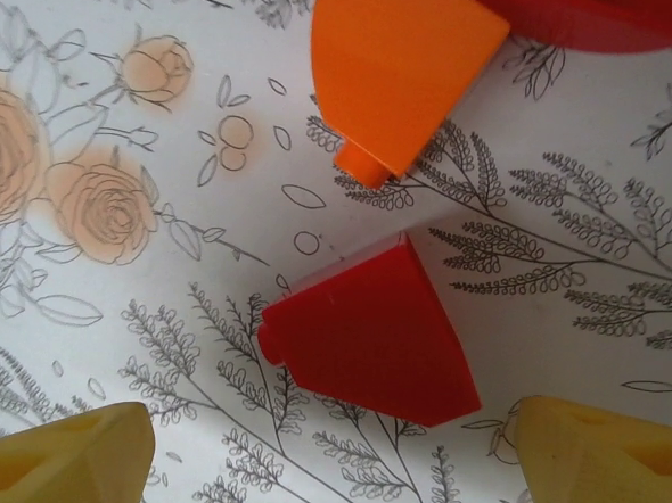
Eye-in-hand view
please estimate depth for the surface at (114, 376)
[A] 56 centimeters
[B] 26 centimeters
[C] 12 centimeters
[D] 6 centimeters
[C] 12 centimeters
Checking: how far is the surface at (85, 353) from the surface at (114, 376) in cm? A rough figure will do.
1 centimeter
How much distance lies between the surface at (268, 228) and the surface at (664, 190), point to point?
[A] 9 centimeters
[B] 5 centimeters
[A] 9 centimeters
